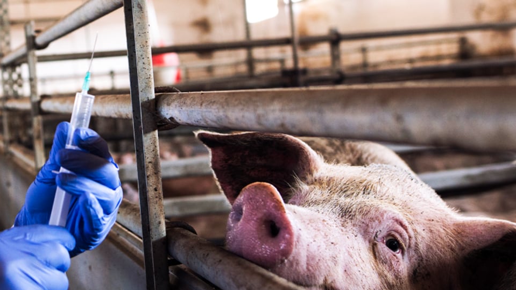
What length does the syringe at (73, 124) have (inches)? 6.8 inches
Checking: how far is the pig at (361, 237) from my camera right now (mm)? 924 millimeters
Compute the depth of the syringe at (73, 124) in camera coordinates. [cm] 80.5 centimeters
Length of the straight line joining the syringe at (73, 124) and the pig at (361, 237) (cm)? 31.5 centimeters
